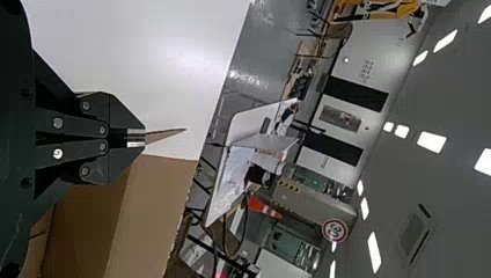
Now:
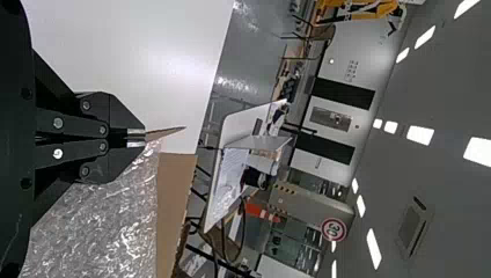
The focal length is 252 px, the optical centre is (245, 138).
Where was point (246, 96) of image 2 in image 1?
[256, 92]
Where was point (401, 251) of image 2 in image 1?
[401, 258]
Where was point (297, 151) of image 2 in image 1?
[304, 148]
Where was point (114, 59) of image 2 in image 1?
[126, 63]
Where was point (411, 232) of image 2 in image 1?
[414, 239]
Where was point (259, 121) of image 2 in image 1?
[268, 119]
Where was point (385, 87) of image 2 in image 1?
[399, 90]
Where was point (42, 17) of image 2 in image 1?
[60, 25]
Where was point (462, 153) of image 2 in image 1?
[473, 165]
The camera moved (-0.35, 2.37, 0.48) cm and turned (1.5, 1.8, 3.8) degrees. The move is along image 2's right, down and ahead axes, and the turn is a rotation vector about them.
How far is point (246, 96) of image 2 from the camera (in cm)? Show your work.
Match in image 1: (256, 92)
Lens distortion: small
With the camera's turn undone = (256, 92) rotated by (-1.5, -1.8, -3.8) degrees = (245, 98)
Parallax in y = 98 - 96 = 2 px, too small to triangulate
Depth ≈ 332.7 cm
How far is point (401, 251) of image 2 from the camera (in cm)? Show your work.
Match in image 1: (401, 258)
Lens distortion: small
With the camera's turn undone = (401, 258) rotated by (-1.5, -1.8, -3.8) degrees = (400, 253)
Parallax in y = 253 - 251 = 2 px, too small to triangulate
Depth ≈ 370.0 cm
